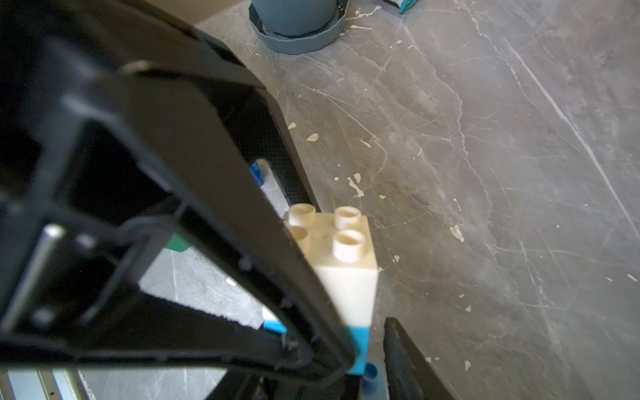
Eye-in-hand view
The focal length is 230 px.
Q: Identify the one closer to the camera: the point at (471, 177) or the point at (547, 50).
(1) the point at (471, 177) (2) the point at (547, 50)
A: 1
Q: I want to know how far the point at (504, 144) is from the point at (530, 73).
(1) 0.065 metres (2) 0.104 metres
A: 2
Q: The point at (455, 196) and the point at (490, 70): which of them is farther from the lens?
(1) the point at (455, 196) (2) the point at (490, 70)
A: 2
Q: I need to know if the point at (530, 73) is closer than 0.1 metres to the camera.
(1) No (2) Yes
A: 1
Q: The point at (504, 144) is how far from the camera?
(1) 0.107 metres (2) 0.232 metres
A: 2
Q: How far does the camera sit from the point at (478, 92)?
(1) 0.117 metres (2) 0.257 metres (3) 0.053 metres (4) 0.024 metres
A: 2
